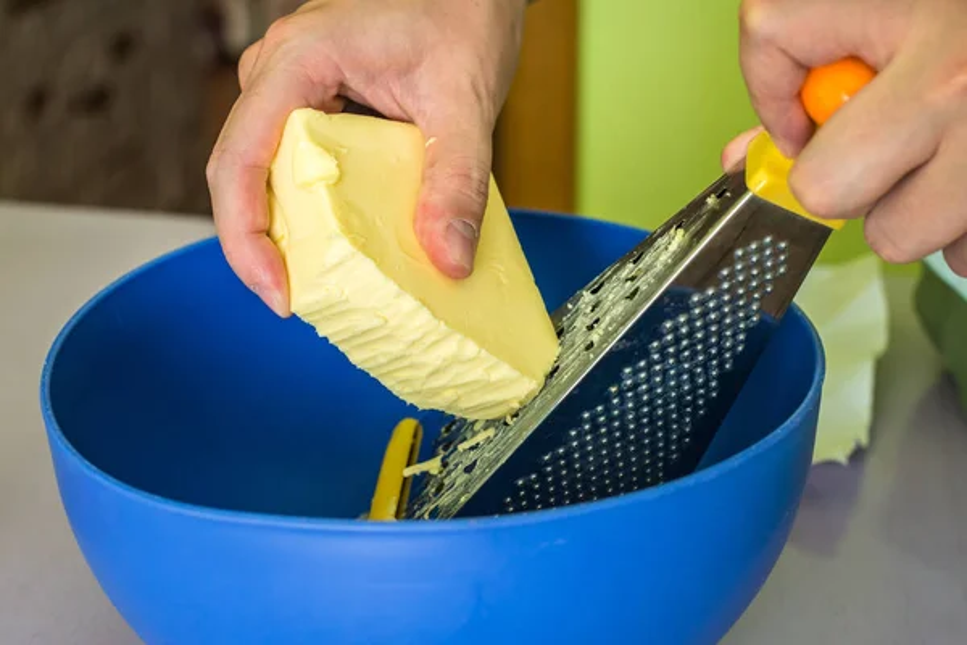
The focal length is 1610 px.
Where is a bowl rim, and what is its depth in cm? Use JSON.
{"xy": [402, 524], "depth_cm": 48.6}
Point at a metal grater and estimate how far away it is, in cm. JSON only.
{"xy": [650, 345], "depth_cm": 58.2}
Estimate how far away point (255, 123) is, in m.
0.611
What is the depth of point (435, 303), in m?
0.566
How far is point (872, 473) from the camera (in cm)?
71.3
